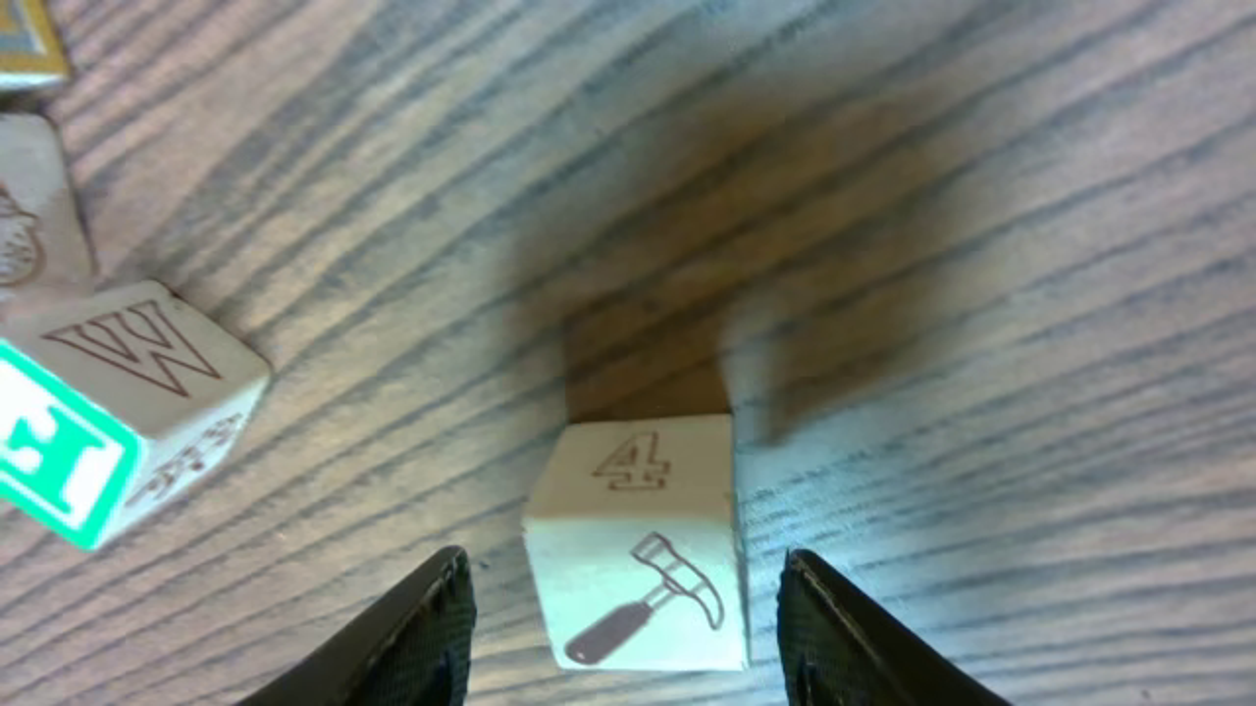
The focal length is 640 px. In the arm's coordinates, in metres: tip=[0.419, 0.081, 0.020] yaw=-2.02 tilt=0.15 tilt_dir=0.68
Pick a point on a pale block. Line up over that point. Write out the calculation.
Pale block: at (630, 516)
Spot straight below the gripper: (621, 583)
Offset right in the image ≈ 0.002 m
Offset up in the image ≈ 0.015 m
Image right, in the arm's axes = (cos(yaw), sin(yaw)) = (cos(-2.02), sin(-2.02)) = (-0.434, -0.901)
Image up, in the arm's axes = (-sin(yaw), cos(yaw)) = (0.901, -0.434)
Move = offset right × image right + offset up × image up = 0.002 × (-0.434, -0.901) + 0.015 × (0.901, -0.434) = (0.013, -0.008) m
Target = tip + move = (0.419, 0.081) + (0.013, -0.008) = (0.432, 0.073) m
Length of the move = √(0.013² + (-0.008)²) = 0.015 m
Lined up before the move (within 0.02 m)? 0.015 < 0.02, so yes
